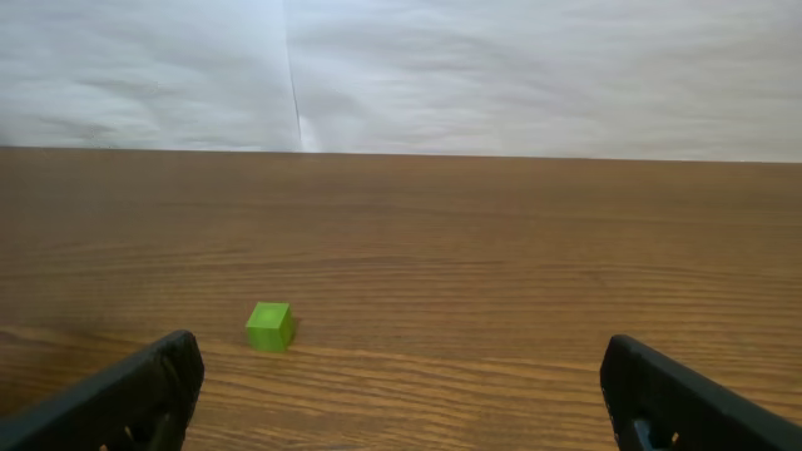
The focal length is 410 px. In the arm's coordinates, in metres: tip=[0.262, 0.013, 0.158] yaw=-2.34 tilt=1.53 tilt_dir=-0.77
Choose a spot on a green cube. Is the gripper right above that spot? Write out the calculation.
Green cube: pixel (270, 325)
Where the gripper would land: below the image
Offset right in the image ~ -0.103 m
Offset up in the image ~ 0.155 m
Image right, in the arm's axes = (cos(yaw), sin(yaw)) = (cos(-2.34), sin(-2.34)) = (-0.696, -0.718)
Image up, in the arm's axes = (-sin(yaw), cos(yaw)) = (0.718, -0.696)
Move = offset right * image right + offset up * image up = -0.103 * (-0.696, -0.718) + 0.155 * (0.718, -0.696) = (0.183, -0.034) m
New position = tip + move = (0.262, 0.013) + (0.183, -0.034) = (0.445, -0.021) m
Length of the move = sqrt(0.183**2 + (-0.034)**2) = 0.186 m
Lined up (within 0.02 m)? 0.186 >= 0.02, so no
